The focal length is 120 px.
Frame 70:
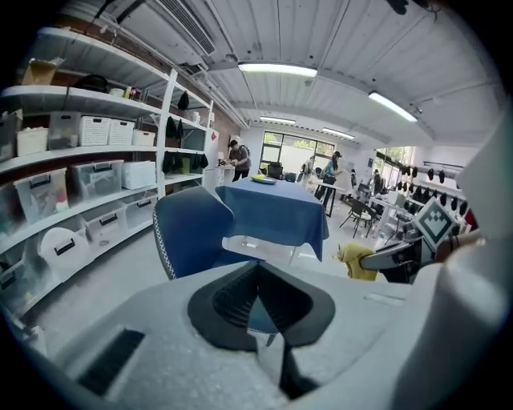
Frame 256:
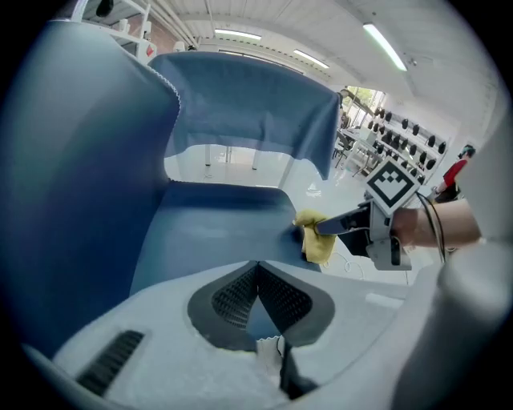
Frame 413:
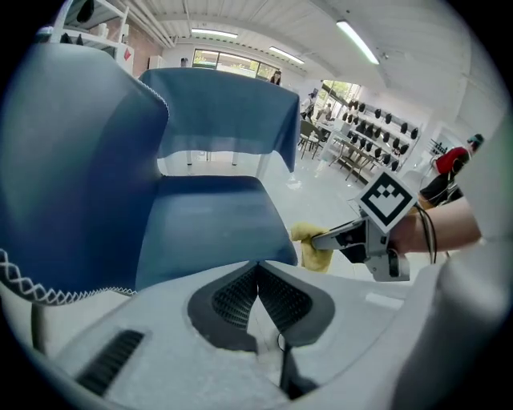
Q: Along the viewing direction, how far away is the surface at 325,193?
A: 150.2 cm
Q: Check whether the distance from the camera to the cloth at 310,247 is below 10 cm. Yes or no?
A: no
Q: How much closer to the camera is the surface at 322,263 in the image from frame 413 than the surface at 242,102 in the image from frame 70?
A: 297.0 cm
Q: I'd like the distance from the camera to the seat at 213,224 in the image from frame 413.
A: 29.2 cm
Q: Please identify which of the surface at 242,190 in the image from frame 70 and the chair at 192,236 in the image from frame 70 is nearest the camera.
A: the chair at 192,236 in the image from frame 70
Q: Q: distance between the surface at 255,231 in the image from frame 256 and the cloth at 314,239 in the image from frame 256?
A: 12.9 cm
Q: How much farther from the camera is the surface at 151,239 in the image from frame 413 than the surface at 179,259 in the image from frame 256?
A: 3.0 cm
